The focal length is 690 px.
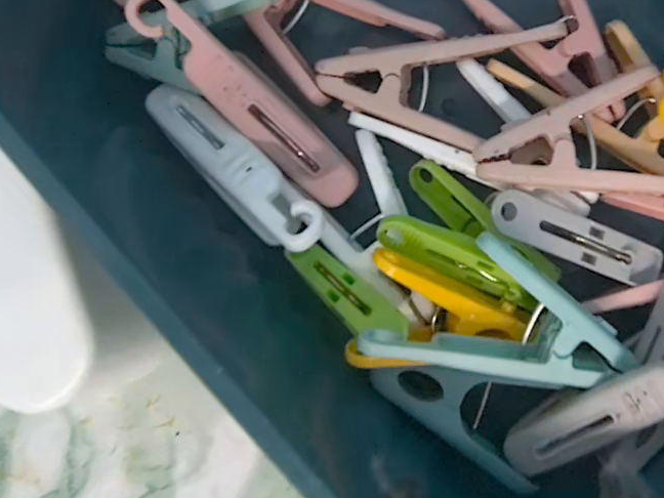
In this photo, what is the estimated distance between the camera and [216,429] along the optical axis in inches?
9.40

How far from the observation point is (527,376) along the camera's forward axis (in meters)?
0.187

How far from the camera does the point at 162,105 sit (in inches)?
8.53

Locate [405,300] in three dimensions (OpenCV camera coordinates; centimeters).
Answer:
(2.3, 1.3, 20.2)

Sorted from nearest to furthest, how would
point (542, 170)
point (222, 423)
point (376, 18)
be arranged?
point (542, 170) → point (376, 18) → point (222, 423)

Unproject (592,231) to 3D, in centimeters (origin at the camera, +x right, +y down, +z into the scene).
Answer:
(7.6, -0.4, 18.9)

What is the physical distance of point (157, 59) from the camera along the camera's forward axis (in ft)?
0.712

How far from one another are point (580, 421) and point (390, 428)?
52mm

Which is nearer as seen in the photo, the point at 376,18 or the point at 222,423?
the point at 376,18

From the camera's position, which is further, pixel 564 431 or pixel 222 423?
pixel 222 423

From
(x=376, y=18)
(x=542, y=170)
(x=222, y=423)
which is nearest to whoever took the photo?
(x=542, y=170)

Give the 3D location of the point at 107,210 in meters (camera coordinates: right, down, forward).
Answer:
(-0.050, -0.010, 0.178)

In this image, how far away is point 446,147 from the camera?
19.8cm

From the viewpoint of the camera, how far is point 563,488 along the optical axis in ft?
0.668

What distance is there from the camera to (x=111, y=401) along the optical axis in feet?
0.806

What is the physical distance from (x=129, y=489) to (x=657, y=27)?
0.212 metres

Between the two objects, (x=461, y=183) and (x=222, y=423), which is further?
(x=222, y=423)

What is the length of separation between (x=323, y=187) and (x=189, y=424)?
0.273 feet

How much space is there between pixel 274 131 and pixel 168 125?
0.103 ft

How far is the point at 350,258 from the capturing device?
20.5 centimetres

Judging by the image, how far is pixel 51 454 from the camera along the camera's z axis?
25.0 cm

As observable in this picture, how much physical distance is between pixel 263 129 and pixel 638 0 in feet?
0.398

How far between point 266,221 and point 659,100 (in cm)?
11.8
